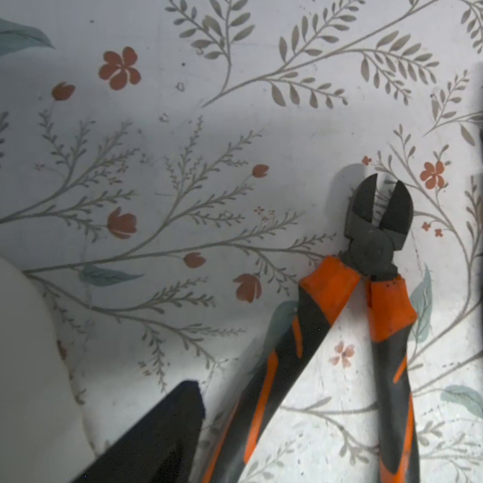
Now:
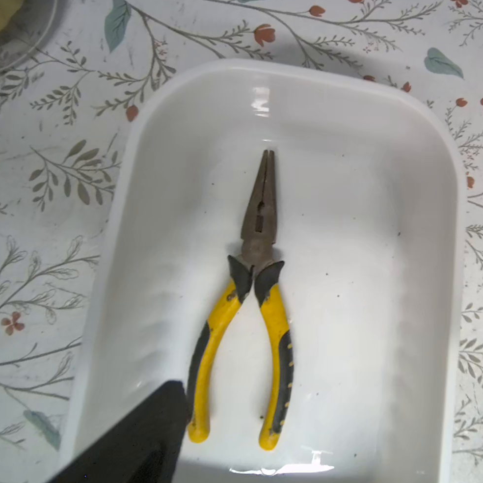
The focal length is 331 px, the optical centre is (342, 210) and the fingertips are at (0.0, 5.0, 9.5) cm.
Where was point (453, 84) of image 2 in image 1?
[35, 64]
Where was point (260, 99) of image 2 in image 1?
out of view
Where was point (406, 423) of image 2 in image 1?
out of view
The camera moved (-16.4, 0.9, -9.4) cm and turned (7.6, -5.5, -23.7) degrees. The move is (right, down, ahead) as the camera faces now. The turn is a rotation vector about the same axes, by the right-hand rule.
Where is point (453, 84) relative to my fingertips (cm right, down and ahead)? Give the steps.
In image 1: (35, 64)
Lens distortion: small
With the camera's turn undone = (35, 64) rotated by (-7.6, 5.5, 23.7) degrees = (169, 32)
Shift in x = 169 − 453 = -284 px
Pixels from centre = 169 − 342 = -173 px
Depth = (focal length × move right − pixels from centre × move ahead) ÷ shift = (331 × (-16.4) − (-173) × (-9.4)) ÷ (-284) = (-5428.4 − 1626.2) ÷ (-284) = -7054.6 ÷ (-284) = 24.8 cm
Right of the camera ≈ 8.4 cm
Down from the camera ≈ -8.9 cm
Offset = (right, down, depth) − fingertips = (8.4, -8.9, 24.8) − (0.0, 5.0, 9.5) = (8.4, -13.9, 15.3) cm
Is that point where the fingertips would close? no
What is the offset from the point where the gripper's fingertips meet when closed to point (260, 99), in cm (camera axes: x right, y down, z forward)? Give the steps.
In image 1: out of view, so can't triangulate
Depth ≈ 19.3 cm
Right of the camera ≈ -4.7 cm
Down from the camera ≈ -6.0 cm
Offset = (right, down, depth) − fingertips = (-4.7, -6.0, 19.3) − (0.0, 5.0, 9.5) = (-4.7, -11.0, 9.8) cm
Is that point where the fingertips would close? no
